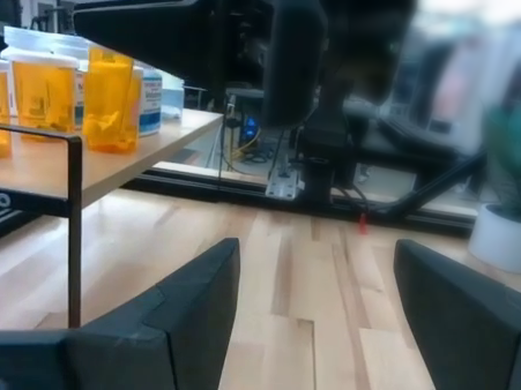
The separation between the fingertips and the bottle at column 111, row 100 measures twenty-five centimetres.
